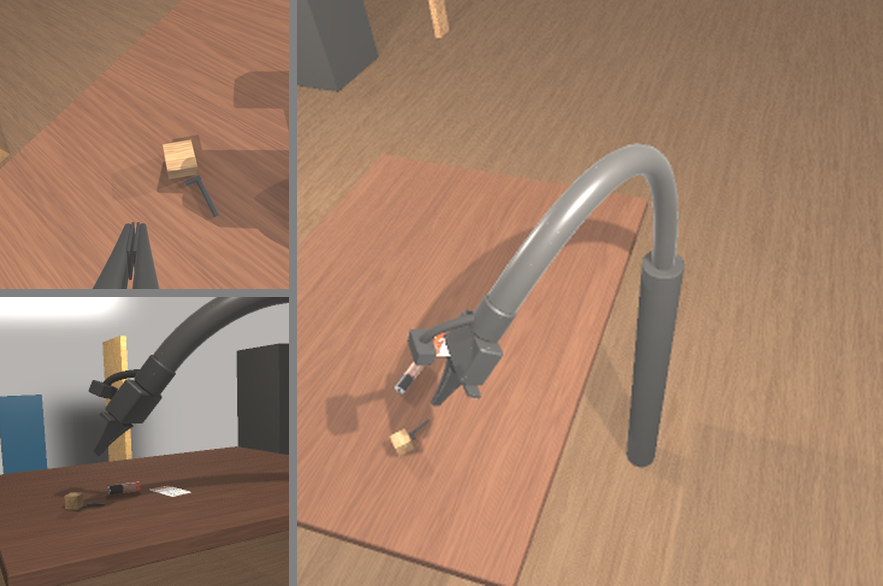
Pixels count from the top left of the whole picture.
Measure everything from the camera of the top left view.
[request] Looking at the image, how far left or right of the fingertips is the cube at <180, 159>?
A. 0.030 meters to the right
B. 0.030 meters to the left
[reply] A.
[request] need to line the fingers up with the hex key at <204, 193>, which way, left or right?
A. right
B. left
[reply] A.
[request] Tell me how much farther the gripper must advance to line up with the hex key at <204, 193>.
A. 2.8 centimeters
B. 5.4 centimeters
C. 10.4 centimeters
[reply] C.
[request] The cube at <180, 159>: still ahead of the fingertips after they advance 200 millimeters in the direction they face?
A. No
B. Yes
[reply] A.
